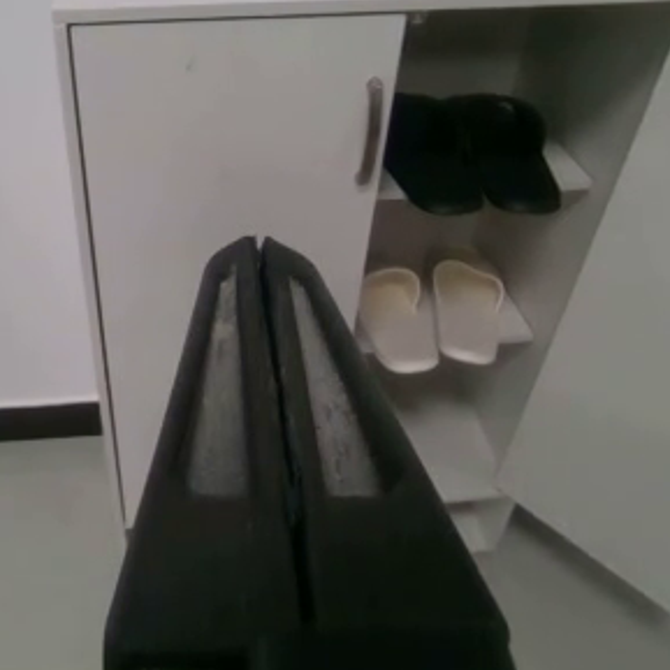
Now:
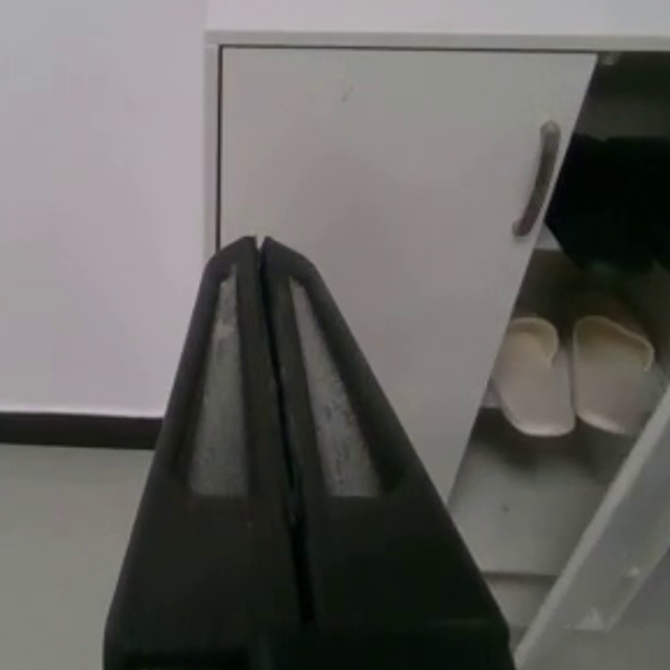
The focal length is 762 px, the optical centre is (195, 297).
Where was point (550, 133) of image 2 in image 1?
[375, 88]
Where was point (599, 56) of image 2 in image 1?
[408, 16]
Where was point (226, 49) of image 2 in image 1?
[73, 28]
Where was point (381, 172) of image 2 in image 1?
[230, 135]
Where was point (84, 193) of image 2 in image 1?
out of view
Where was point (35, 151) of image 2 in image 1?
out of view
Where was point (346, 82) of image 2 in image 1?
[187, 52]
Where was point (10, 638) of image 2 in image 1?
out of view
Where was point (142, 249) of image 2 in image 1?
[27, 237]
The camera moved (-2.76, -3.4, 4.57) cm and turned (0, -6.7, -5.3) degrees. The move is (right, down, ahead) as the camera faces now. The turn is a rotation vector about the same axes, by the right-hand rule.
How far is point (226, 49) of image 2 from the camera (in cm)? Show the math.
In image 1: (73, 28)
Lens distortion: small
With the camera's turn undone = (73, 28) rotated by (0, 6.7, 5.3) degrees = (188, 25)
Disparity in x = 188 - 226 = -38 px
Pixels from centre = 188 - 195 = -7 px
Depth = (focal length * move right - pixels from centre * move ahead) / disparity = (762 * (-2.76) - (-7) * 4.57) / (-38) = (-2103.12 - (-31.99)) / (-38) = -2071.13 / (-38) = 54.5 cm
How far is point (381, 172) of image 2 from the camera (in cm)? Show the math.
In image 1: (230, 135)
Lens distortion: small
With the camera's turn undone = (230, 135) rotated by (0, 6.7, 5.3) degrees = (335, 141)
Disparity in x = 335 - 381 = -46 px
Pixels from centre = 335 - 195 = 140 px
Depth = (focal length * move right - pixels from centre * move ahead) / disparity = (762 * (-2.76) - 140 * 4.57) / (-46) = (-2103.12 - 639.8) / (-46) = -2742.92 / (-46) = 59.6 cm
